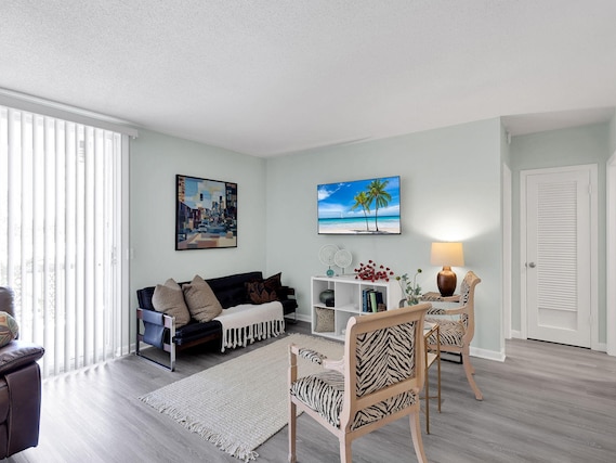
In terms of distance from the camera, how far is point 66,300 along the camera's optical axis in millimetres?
3353

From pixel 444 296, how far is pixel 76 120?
4.10 m

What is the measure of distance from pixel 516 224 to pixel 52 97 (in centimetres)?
515

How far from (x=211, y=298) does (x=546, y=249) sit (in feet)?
13.2

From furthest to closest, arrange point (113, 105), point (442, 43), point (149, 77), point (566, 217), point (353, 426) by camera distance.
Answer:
point (566, 217)
point (113, 105)
point (149, 77)
point (442, 43)
point (353, 426)

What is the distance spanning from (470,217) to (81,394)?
159 inches

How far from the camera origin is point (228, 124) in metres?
3.82

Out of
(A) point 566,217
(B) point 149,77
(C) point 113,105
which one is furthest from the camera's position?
(A) point 566,217

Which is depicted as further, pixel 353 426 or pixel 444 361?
pixel 444 361

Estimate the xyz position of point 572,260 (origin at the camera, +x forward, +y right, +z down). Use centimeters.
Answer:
(390, 311, 34)

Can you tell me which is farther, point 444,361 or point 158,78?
point 444,361

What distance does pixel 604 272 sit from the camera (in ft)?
12.2

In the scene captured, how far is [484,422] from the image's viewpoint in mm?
2349

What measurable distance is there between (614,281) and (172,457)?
14.8ft

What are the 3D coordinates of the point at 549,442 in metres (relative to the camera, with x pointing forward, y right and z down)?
(2.11, 1.53, 1.34)

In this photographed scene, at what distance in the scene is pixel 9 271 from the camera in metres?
3.00

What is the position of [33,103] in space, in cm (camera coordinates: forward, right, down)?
(309, -242, -113)

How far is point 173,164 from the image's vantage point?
430 centimetres

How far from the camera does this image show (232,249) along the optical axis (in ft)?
16.4

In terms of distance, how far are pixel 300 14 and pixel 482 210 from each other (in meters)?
2.76

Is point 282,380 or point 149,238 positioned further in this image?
point 149,238

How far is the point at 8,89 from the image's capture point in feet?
9.55

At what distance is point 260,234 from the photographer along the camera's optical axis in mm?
5510
